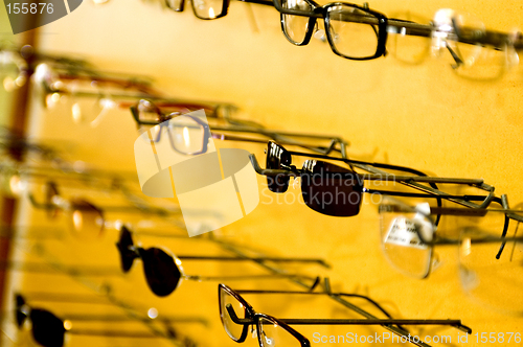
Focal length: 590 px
A grasp on the dark sunglass lens at (331, 189) requires a jaw opening of about 41 millimetres.
